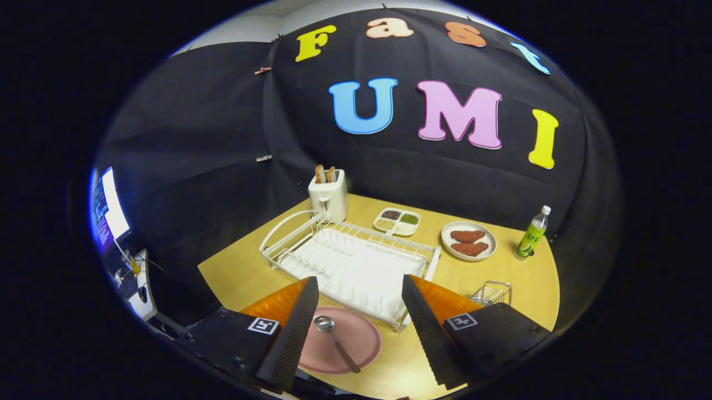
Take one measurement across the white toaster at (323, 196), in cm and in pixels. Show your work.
Actual size ~ 12.7 cm
Edges: (309, 198), (346, 194)
Apparent size = sqrt((346 - 309)**2 + (198 - 194)**2) = 37 px
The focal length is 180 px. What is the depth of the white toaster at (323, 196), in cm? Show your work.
Distance = focal length * actual size / apparent size = 180 * 12.7 / 37 = 61.8 cm
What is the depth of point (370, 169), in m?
0.83
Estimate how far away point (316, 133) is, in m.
0.84
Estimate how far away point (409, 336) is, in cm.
25.9
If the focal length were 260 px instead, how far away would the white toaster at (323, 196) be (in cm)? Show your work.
Distance = focal length * actual size / apparent size = 260 * 12.7 / 37 = 89.2 cm
